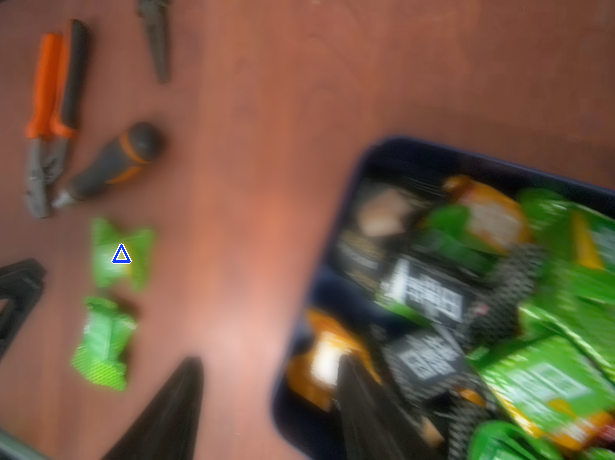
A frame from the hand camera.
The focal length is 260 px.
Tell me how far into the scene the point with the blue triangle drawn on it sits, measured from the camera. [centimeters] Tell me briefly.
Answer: Maybe 24.4 centimeters.
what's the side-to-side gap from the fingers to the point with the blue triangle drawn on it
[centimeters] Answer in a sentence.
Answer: That's 14.5 centimeters to the left.
